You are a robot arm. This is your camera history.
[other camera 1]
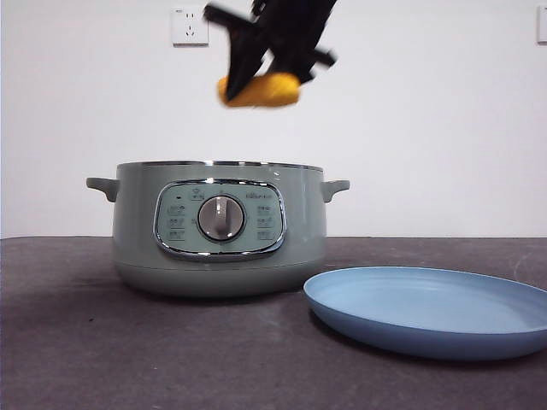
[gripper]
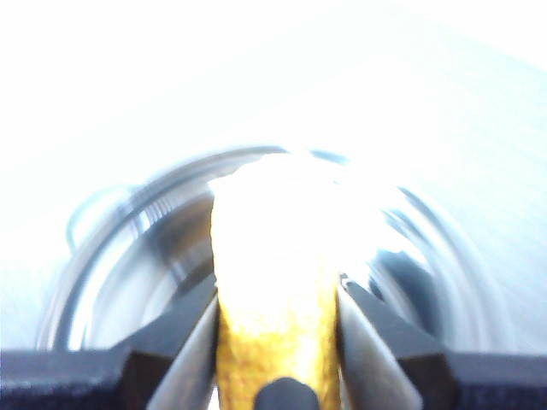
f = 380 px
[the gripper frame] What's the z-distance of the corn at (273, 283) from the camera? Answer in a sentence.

Relative to the camera, the corn at (273, 283) sits at a depth of 103 millimetres.

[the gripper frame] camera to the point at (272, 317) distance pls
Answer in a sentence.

In camera coordinates, the point at (272, 317) has a depth of 103 millimetres.

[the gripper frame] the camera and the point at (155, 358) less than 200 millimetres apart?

yes

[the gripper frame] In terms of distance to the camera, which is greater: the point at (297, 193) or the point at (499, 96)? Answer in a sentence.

Between the point at (297, 193) and the point at (499, 96), the one lying at greater depth is the point at (499, 96).

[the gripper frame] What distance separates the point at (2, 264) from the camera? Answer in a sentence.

Along the camera's viewing axis, the point at (2, 264) is 365 millimetres out.

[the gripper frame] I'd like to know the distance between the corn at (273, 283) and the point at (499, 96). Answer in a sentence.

Between the corn at (273, 283) and the point at (499, 96), the distance is 447 millimetres.

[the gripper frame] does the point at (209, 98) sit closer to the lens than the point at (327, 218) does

no

